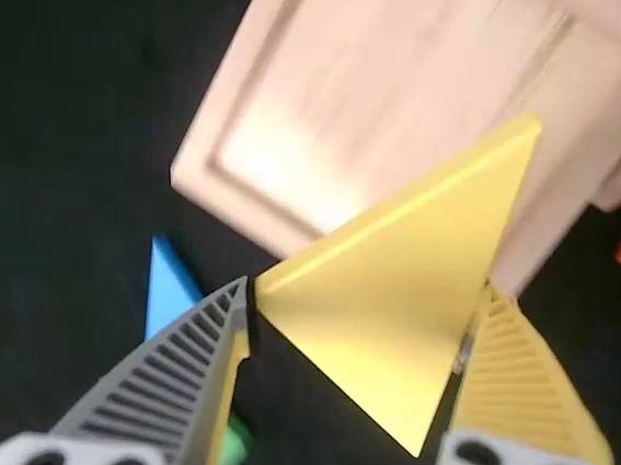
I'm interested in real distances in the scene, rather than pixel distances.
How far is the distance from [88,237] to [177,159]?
58 millimetres

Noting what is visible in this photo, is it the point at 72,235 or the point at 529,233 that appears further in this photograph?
the point at 72,235

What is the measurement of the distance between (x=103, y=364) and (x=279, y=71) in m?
0.147

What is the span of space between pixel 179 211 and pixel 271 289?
0.087m

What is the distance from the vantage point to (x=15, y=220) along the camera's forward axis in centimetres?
20.9

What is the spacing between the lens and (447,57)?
0.157 meters

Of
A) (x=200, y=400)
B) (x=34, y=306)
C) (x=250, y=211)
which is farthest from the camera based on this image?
(x=34, y=306)

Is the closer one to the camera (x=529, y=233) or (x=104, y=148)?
(x=529, y=233)

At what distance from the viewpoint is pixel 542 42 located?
15.1cm

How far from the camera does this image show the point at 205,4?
0.170 meters

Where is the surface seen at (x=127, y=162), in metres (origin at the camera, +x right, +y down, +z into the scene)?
(-0.071, -0.027, 0.191)

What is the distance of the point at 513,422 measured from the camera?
0.085m

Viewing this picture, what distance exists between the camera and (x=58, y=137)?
195 millimetres

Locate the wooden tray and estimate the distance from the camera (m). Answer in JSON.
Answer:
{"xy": [387, 69], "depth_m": 0.161}

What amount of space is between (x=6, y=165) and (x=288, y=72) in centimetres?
12.8

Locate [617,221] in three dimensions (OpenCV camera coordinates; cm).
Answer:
(9.5, -0.3, 15.9)

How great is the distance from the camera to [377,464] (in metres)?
0.200

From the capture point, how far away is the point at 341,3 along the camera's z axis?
16.0cm
